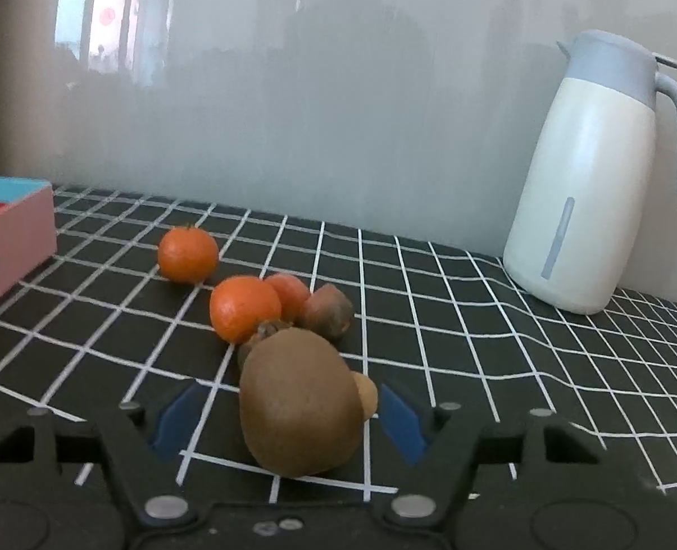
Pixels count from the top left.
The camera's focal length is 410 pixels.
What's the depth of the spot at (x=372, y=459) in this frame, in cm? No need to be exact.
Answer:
Roughly 17 cm.
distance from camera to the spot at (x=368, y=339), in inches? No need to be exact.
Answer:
About 10 in from the camera.
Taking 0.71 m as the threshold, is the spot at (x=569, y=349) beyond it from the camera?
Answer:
no
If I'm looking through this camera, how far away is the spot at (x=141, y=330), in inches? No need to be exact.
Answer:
It's about 9 in away.
